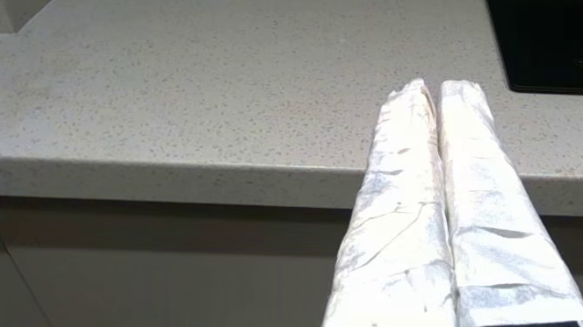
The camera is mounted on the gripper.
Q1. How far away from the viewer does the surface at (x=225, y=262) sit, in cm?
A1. about 49.5 centimetres

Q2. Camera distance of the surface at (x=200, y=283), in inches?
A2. about 20.5 inches

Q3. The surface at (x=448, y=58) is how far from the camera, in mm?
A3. about 495 millimetres

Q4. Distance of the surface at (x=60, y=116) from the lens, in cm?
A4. about 45.8 centimetres

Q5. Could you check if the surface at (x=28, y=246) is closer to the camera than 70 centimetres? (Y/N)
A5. Y

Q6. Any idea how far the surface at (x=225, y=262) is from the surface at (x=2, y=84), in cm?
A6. about 23.0 centimetres

